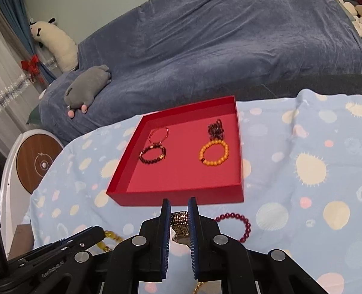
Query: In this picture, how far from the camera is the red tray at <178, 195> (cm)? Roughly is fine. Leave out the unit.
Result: 27
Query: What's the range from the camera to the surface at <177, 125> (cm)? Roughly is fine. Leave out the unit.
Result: 47
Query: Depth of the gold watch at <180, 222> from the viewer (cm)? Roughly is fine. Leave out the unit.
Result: 11
